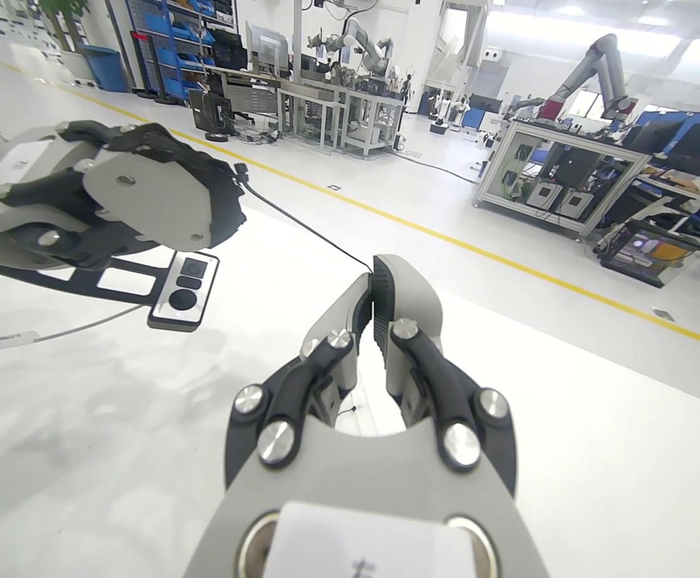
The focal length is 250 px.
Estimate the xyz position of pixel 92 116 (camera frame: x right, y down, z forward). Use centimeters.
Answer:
(-308.8, -170.1, 268.6)

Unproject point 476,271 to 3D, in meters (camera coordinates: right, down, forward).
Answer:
(0.803, 0.013, 1.850)

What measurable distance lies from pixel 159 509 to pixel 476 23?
6.723 m

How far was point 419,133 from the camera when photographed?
5.429 metres

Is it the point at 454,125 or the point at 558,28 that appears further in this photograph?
the point at 454,125

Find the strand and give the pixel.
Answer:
(311, 231)

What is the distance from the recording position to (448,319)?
40.0cm

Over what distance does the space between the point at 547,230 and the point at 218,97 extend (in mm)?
4255

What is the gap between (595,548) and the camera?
20.8 cm

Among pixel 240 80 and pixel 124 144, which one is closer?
pixel 124 144

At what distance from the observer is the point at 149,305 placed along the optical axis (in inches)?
7.59

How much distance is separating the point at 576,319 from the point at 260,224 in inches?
78.58

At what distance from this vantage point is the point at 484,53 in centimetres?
479.5

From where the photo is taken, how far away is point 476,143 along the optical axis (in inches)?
221.42

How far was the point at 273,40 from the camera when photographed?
333.5cm

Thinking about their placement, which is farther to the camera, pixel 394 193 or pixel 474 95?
pixel 474 95

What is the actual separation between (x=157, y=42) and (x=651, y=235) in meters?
6.369

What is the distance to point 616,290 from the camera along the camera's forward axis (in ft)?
6.562
